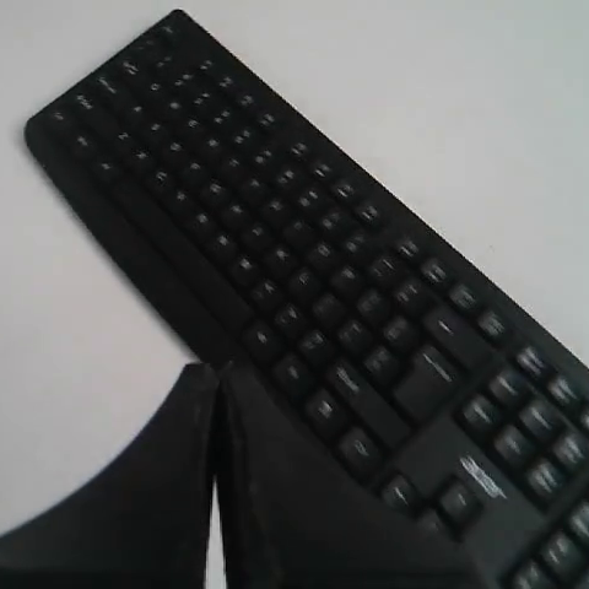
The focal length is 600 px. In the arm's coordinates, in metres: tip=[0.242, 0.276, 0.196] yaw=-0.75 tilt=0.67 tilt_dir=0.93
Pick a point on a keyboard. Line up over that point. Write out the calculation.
Keyboard: at (285, 264)
Spot straight below the gripper: (236, 456)
Gap right in the image ≈ 0.027 m
Gap up in the image ≈ 0.103 m
Image right, in the arm's axes = (cos(yaw), sin(yaw)) = (cos(-0.75), sin(-0.75)) = (0.732, -0.682)
Image up, in the arm's axes = (-sin(yaw), cos(yaw)) = (0.682, 0.732)
Move = gap right · image right + gap up · image up = 0.027 · (0.732, -0.682) + 0.103 · (0.682, 0.732) = (0.090, 0.057) m
Goal = tip + move = (0.242, 0.276) + (0.090, 0.057) = (0.332, 0.333) m
Distance to move = √(0.090² + 0.057²) = 0.107 m
Lined up to begin with (within 0.02 m)? 0.107 ≥ 0.02, so no
